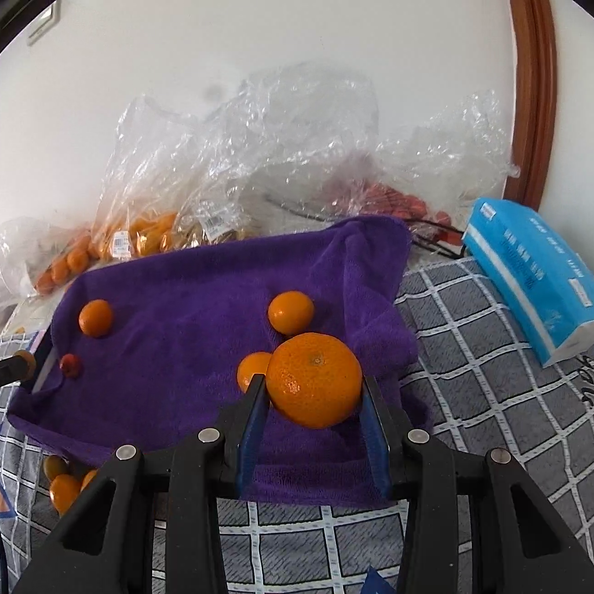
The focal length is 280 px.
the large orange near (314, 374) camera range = 101 mm
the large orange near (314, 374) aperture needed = 37 mm
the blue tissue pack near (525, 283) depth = 174 mm
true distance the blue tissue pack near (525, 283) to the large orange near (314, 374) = 186 mm
